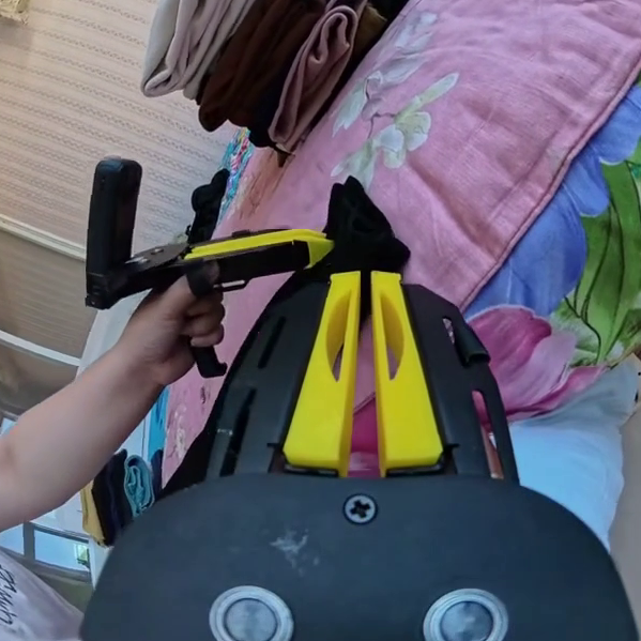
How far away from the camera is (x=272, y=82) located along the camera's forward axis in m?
0.38

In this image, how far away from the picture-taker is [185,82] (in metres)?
0.36

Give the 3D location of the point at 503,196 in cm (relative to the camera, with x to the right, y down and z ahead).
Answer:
(9.9, -6.6, 13.4)

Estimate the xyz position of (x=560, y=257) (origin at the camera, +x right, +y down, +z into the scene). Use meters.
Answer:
(0.123, -0.029, 0.121)

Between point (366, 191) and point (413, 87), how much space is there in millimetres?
114

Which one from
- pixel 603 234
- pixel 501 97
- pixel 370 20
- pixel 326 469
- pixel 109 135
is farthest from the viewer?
pixel 109 135

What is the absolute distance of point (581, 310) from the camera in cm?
13.0

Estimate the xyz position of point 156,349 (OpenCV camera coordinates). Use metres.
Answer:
(-0.135, 0.027, 0.233)

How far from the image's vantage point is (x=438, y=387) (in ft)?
0.24

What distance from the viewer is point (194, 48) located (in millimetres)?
310

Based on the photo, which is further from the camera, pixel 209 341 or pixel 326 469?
pixel 209 341

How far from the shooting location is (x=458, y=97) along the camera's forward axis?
6.29 inches

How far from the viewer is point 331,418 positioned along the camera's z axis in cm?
7.1

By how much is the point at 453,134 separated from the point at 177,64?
1.388 feet

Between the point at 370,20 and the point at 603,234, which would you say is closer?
the point at 603,234

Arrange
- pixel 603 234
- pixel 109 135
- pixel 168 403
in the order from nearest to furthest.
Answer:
1. pixel 603 234
2. pixel 168 403
3. pixel 109 135

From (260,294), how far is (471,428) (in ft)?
1.24

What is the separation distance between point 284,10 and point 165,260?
38.9 centimetres

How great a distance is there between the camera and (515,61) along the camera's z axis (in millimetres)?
118

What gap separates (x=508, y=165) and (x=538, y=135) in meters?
0.03

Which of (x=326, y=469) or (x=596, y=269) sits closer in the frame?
(x=326, y=469)

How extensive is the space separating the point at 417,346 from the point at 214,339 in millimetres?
207

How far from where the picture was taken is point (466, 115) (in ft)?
0.50
